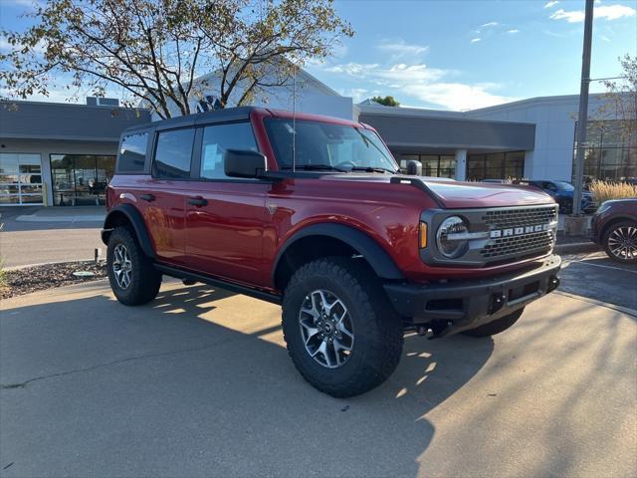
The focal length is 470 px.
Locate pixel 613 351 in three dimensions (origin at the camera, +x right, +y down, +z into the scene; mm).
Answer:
(2668, 1012, 4250)

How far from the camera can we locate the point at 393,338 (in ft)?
10.0

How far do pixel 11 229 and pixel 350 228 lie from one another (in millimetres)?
16121

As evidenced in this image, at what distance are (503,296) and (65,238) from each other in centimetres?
1294

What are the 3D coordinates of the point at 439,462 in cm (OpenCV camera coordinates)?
(66, 123, 258)

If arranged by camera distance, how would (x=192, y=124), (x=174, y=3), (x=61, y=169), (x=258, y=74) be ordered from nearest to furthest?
(x=192, y=124) → (x=174, y=3) → (x=258, y=74) → (x=61, y=169)

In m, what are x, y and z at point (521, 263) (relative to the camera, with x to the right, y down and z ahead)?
(1.44, 0.17, 3.34)

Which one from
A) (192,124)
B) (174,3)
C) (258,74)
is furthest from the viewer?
(258,74)

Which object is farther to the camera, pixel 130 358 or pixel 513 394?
pixel 130 358

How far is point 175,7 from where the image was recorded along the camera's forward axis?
7.03 meters

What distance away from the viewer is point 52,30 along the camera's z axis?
7.02 metres

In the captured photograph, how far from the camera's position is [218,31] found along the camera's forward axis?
7465 mm

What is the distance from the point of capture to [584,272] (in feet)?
25.4

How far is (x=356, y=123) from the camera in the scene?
4.77 m

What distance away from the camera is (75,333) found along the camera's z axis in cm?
468

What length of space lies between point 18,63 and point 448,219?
7387 millimetres

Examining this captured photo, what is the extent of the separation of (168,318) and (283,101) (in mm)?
13690

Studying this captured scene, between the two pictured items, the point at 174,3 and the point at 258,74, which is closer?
the point at 174,3

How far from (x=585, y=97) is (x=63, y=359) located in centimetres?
1228

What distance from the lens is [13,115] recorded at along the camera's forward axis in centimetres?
2134

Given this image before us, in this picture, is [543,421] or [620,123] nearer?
[543,421]

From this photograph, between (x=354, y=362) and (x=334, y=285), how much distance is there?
0.53m

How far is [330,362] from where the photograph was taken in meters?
3.34
